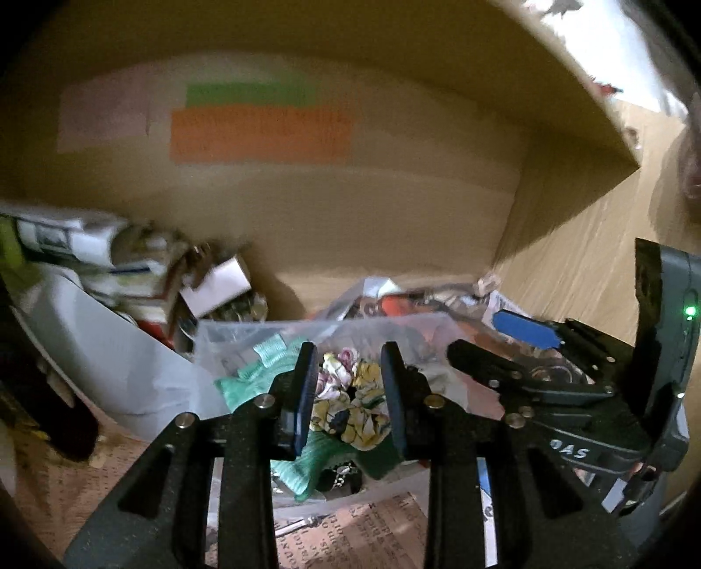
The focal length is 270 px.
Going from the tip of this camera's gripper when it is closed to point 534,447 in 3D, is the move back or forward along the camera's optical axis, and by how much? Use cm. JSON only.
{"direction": "back", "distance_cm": 7.9}

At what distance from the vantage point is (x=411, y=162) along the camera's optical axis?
318 mm

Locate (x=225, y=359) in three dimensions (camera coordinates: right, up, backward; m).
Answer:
(-0.117, -0.072, -0.228)

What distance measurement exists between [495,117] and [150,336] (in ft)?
1.693

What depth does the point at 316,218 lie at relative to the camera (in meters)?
0.323

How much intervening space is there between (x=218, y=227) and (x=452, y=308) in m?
0.393

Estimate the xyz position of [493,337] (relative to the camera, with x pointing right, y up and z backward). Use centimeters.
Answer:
(22.8, -8.6, -37.9)

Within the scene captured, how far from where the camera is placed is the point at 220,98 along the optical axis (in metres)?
0.208

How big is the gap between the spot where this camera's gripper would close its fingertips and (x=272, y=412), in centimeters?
6.0

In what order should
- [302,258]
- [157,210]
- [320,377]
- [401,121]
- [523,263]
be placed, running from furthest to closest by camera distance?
[523,263] → [302,258] → [401,121] → [157,210] → [320,377]

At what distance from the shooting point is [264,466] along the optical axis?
0.055 metres

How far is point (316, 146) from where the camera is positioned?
27.4 centimetres

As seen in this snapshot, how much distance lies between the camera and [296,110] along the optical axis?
0.244 metres

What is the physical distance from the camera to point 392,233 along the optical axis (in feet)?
1.218

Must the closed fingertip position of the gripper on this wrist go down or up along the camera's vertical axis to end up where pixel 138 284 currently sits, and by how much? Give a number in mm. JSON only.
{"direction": "up", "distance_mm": 33}

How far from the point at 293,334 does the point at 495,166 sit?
38.5cm

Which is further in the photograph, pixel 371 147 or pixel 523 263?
pixel 523 263

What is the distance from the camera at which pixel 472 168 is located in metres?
0.347

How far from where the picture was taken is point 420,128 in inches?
11.54

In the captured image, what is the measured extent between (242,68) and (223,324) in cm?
25.8

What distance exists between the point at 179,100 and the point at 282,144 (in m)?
0.133

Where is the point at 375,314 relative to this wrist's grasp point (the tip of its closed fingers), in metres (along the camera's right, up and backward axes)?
(0.040, -0.014, -0.282)

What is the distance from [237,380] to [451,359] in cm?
14.7

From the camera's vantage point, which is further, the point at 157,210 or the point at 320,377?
the point at 157,210

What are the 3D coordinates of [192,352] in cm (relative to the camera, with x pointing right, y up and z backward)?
(-17.6, -7.8, -25.6)

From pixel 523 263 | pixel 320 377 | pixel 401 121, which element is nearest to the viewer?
pixel 320 377

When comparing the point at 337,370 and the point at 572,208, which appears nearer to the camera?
the point at 337,370
